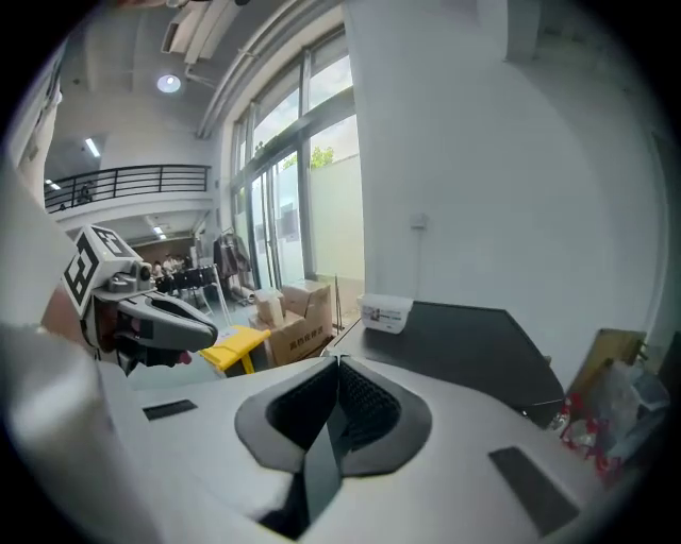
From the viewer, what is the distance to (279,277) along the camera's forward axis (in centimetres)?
249.3

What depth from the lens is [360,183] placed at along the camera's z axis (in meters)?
1.358

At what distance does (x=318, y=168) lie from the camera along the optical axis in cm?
161.0

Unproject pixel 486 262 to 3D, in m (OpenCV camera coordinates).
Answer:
(0.809, -0.073, 0.703)

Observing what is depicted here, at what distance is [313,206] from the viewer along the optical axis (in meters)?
1.769

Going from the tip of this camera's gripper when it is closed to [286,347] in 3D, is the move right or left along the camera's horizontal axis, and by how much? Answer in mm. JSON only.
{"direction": "left", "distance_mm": 457}

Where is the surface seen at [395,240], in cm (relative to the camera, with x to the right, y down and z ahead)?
(36.1, -23.4, 101.0)

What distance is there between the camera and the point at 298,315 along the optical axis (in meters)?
1.438

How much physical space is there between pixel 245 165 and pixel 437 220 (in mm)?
3424

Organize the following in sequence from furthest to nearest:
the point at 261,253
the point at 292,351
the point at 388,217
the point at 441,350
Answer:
the point at 261,253 > the point at 292,351 > the point at 388,217 > the point at 441,350

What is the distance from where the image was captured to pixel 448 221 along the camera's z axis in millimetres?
790

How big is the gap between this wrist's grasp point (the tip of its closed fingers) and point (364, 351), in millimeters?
326

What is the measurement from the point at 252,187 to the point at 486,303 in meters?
3.574

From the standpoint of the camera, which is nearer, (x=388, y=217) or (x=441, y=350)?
(x=441, y=350)

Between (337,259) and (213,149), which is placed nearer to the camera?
(337,259)

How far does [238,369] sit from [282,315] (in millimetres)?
562

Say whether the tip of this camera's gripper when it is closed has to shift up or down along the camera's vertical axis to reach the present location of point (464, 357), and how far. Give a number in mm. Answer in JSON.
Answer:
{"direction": "down", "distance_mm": 146}

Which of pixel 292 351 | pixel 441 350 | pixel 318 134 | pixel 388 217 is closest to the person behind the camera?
pixel 441 350

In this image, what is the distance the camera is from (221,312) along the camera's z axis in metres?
2.477

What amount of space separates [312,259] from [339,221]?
60.4 centimetres

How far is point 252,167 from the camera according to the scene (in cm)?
233.5

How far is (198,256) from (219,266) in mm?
1733

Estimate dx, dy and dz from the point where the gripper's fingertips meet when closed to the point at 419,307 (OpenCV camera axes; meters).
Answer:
(0.335, 0.078, 0.512)

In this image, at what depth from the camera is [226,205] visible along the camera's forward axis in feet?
10.057

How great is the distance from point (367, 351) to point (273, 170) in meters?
2.717

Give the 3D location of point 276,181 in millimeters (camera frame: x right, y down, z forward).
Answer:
(-974, -1442, 2121)
